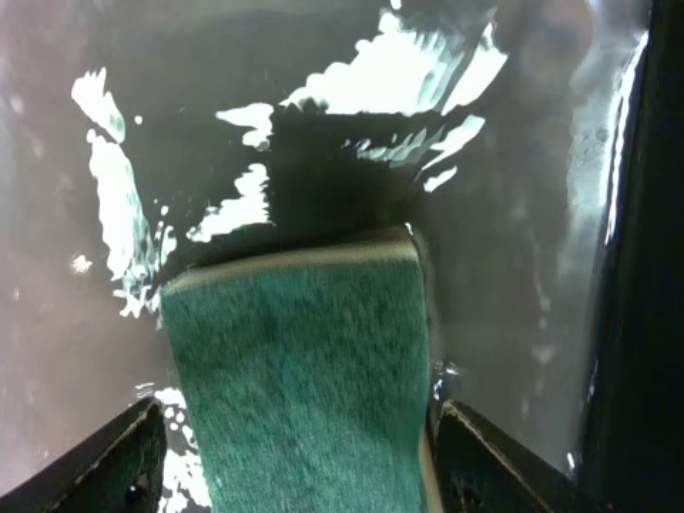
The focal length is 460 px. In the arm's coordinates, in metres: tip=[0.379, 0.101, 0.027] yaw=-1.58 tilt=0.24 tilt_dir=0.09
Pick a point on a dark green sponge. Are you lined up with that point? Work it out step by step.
Dark green sponge: pixel (295, 325)
Where the gripper would land: (298, 418)
Offset right in the picture: about -0.001 m
Offset up in the picture: about 0.020 m
Picture right, in the arm's axes = (cos(yaw), sin(yaw)) = (cos(-1.58), sin(-1.58)) = (-0.009, -1.000)
Picture up, in the arm's axes = (-sin(yaw), cos(yaw)) = (1.000, -0.009)
Move = offset right * picture right + offset up * picture up = -0.001 * (-0.009, -1.000) + 0.020 * (1.000, -0.009) = (0.020, 0.001) m
Target = tip + move = (0.379, 0.101) + (0.020, 0.001) = (0.399, 0.102) m
Length of the move = sqrt(0.020^2 + 0.001^2) = 0.02002 m
Lined up (within 0.02 m)? 0.02002 >= 0.02, so no
